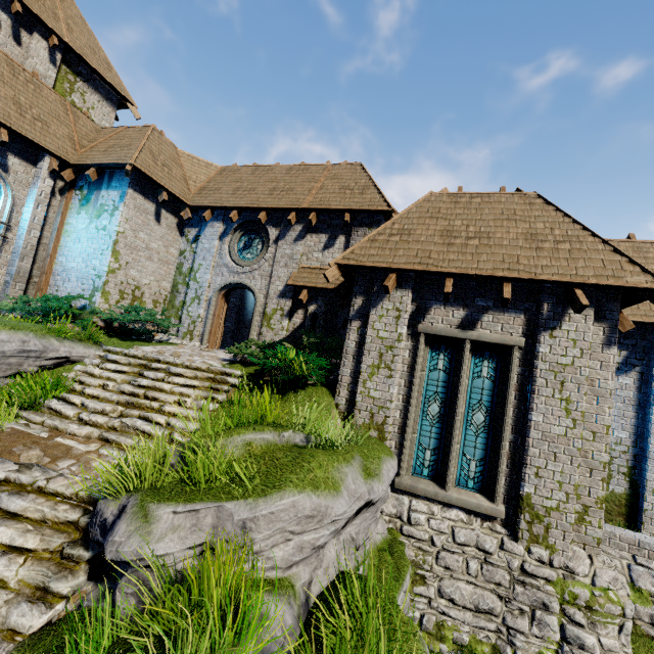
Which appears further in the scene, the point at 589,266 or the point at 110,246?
the point at 110,246

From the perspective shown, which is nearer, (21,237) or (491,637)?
(491,637)

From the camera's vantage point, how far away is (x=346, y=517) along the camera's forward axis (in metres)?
4.32

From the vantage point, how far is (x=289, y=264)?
12.7 m

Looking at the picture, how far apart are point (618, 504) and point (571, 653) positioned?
4624 millimetres

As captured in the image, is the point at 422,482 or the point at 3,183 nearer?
the point at 422,482

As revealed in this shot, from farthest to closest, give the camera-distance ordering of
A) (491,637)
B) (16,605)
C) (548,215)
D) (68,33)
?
(68,33) → (548,215) → (491,637) → (16,605)

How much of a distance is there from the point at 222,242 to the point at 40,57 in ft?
35.5

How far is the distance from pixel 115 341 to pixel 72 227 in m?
5.22

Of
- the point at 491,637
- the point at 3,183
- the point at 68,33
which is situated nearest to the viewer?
the point at 491,637

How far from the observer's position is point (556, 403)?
274 inches

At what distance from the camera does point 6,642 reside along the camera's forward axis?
360 centimetres

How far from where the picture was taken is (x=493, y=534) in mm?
7031

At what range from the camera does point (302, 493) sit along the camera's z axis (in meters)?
3.86

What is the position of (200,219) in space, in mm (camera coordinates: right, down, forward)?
(-5623, -4804, 14570)

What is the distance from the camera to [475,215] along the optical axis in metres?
9.10

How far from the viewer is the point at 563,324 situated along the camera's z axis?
7.14m

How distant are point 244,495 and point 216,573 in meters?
0.77

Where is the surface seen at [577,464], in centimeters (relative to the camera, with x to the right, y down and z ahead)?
(514, 282, 670)

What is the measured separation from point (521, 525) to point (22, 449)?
32.8 ft

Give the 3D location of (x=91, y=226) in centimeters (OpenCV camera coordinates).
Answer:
(-878, -375, 1220)

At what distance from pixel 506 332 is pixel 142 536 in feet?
25.3

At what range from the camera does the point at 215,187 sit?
49.3 ft
